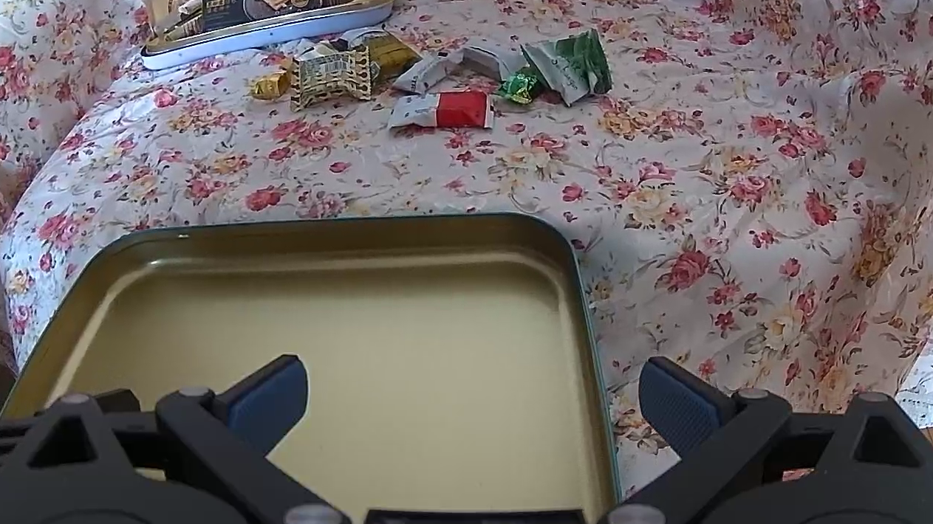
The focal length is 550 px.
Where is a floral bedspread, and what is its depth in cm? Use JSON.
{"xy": [802, 198], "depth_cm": 32.1}
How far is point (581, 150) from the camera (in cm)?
37.2
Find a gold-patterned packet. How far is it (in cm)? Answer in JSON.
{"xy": [343, 74], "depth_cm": 43.3}
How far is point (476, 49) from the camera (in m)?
0.448
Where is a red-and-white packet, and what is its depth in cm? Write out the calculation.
Position in the image: (465, 108)
Opposite edges: (393, 109), (492, 109)
Size in the image = 492 − 393 = 99 px
Real size ≈ 7.5 cm
Distance = focal length × real size / size in the image = 550 × 7.5 / 99 = 41.7 cm
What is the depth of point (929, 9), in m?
0.244
